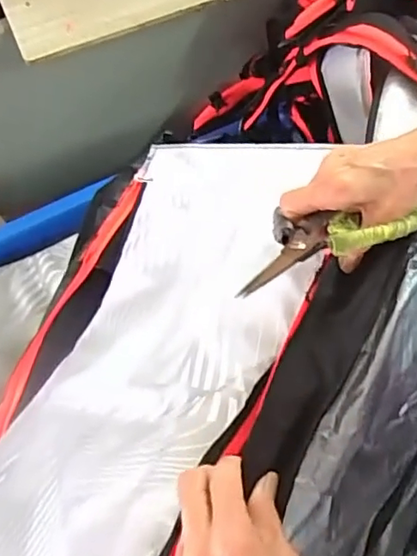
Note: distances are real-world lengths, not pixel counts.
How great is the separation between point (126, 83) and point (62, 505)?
65.8cm

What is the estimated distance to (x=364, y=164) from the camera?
0.37 m

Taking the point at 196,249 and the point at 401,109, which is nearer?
the point at 196,249

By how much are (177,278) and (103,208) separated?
0.624 ft

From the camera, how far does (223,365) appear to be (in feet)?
1.53

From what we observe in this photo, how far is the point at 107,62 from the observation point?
0.84 meters

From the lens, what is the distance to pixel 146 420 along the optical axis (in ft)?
1.56

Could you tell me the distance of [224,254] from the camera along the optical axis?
52.3 centimetres

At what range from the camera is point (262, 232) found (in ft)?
1.64

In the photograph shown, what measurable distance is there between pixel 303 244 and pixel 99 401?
27.3cm

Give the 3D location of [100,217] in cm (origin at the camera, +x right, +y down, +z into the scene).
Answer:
(-13.4, -8.0, 69.2)

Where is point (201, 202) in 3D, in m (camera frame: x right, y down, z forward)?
(-0.007, -0.083, 0.579)

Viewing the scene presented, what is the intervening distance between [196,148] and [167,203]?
7.5cm

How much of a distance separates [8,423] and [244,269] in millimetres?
305

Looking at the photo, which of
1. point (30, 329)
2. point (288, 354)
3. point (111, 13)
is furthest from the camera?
point (30, 329)

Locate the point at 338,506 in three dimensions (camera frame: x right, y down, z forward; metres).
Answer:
(0.093, 0.157, 0.417)

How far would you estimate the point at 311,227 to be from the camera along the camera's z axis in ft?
1.27

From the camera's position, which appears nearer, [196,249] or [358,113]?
[196,249]

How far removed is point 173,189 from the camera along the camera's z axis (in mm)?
616

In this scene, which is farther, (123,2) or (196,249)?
(123,2)

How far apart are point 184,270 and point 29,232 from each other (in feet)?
1.34

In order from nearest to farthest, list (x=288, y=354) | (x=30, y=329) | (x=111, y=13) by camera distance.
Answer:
(x=288, y=354), (x=111, y=13), (x=30, y=329)

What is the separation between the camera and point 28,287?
839 millimetres
